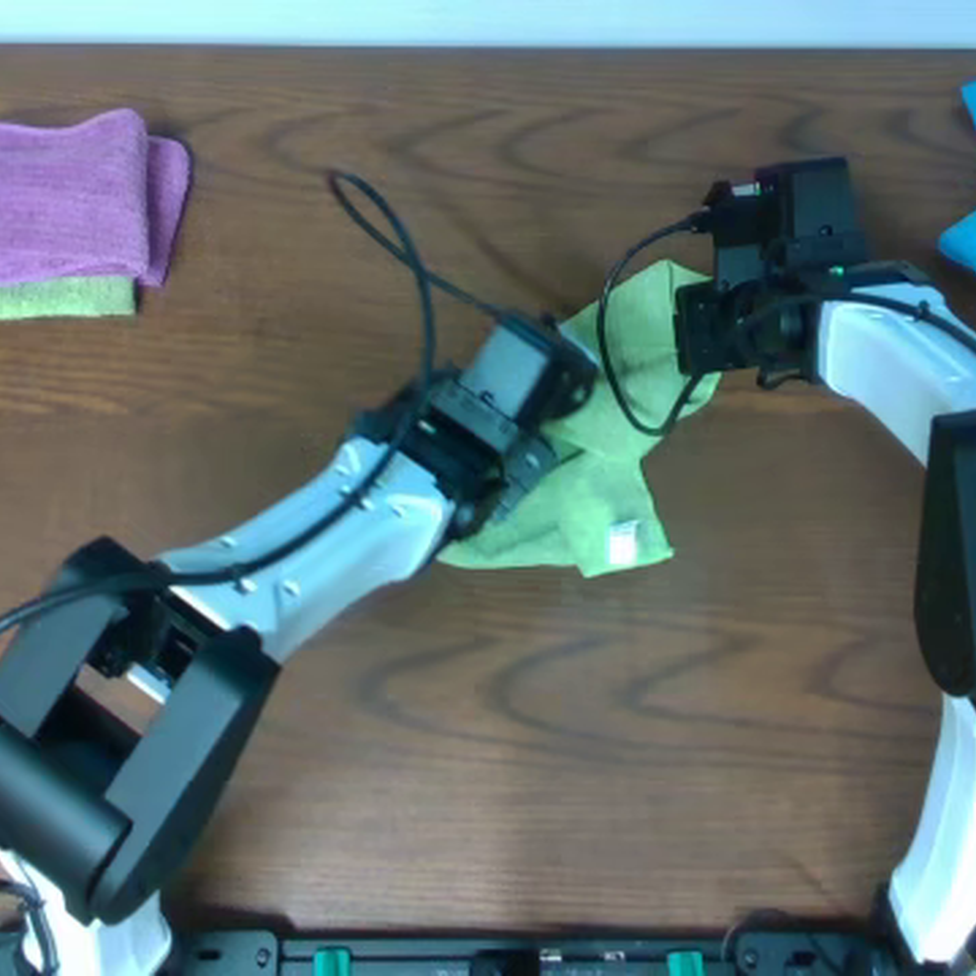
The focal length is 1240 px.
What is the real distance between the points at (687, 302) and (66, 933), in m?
0.575
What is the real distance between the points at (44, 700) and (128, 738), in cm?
4.0
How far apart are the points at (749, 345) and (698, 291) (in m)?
0.059
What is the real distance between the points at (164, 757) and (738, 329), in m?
0.546
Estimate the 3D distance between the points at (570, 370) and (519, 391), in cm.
4.0
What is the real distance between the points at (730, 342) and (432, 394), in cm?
22.5
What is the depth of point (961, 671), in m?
0.543
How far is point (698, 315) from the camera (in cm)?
88.8
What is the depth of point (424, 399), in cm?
81.5
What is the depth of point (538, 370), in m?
0.679
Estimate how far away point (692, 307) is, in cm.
88.6
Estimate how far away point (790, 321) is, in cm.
73.0
